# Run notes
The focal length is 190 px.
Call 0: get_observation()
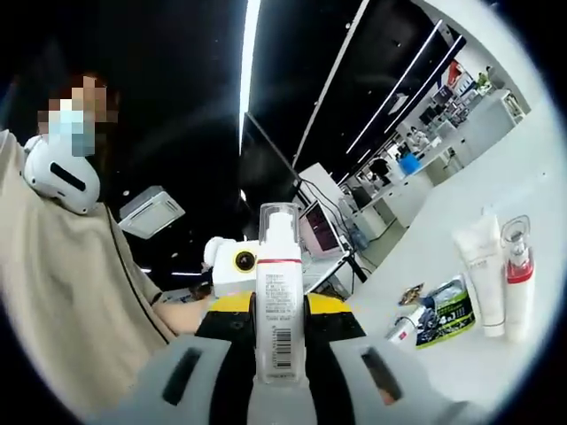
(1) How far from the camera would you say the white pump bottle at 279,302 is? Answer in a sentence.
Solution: The picture puts the white pump bottle at 279,302 at a depth of 10cm.
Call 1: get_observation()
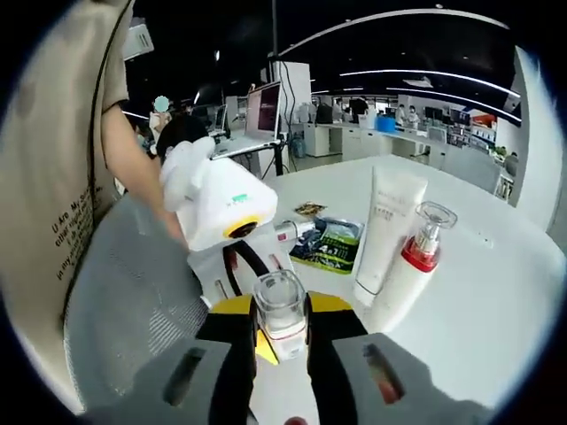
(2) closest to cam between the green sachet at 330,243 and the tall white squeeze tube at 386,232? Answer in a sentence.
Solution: Looking at the green sachet at 330,243 and the tall white squeeze tube at 386,232, the camera sits closer to the tall white squeeze tube.
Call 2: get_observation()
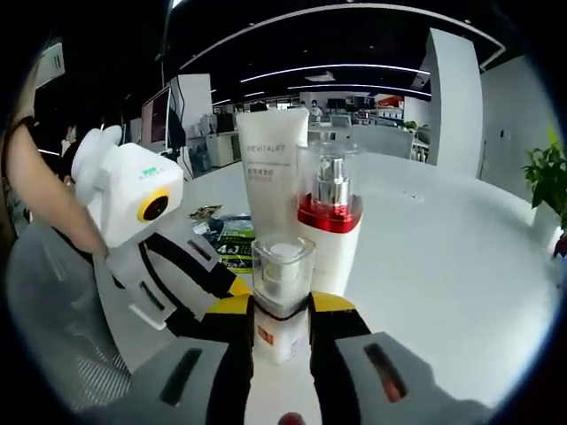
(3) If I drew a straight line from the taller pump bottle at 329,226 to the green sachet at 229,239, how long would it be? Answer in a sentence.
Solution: distance from the taller pump bottle at 329,226 to the green sachet at 229,239 is roughly 22cm
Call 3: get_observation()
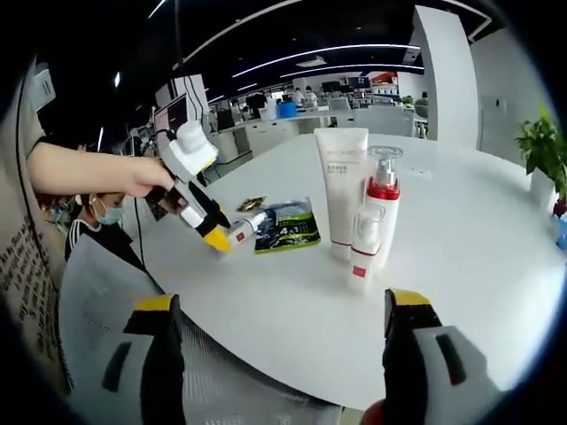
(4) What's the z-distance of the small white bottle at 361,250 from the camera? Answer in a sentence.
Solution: The estimated depth of the small white bottle at 361,250 from the camera is 17cm.
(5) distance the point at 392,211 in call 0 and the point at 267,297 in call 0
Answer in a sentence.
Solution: The estimated distance from the point at 267,297 in call 0 to the point at 392,211 in call 0 is 326cm.
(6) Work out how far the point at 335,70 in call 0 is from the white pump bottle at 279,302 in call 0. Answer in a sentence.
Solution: Between the point at 335,70 in call 0 and the white pump bottle at 279,302 in call 0, the distance is 313cm.
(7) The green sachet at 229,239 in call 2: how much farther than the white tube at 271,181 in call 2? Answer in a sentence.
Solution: From the camera, the green sachet at 229,239 in call 2 is more distant than the white tube at 271,181 in call 2 by 16cm.
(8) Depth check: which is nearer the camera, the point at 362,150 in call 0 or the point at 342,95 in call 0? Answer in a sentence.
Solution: Of the point at 362,150 in call 0 and the point at 342,95 in call 0, the camera is closer to the point at 342,95 in call 0.
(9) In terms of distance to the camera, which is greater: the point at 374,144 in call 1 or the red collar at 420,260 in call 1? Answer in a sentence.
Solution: Of the point at 374,144 in call 1 and the red collar at 420,260 in call 1, the more remote from the camera is the point at 374,144 in call 1.
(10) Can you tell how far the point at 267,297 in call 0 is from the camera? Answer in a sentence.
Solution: The z-distance from the camera to the point at 267,297 in call 0 is 10cm.
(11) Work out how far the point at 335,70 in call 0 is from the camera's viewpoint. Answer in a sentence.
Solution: Measured from the camera, the point at 335,70 in call 0 is 216cm away.
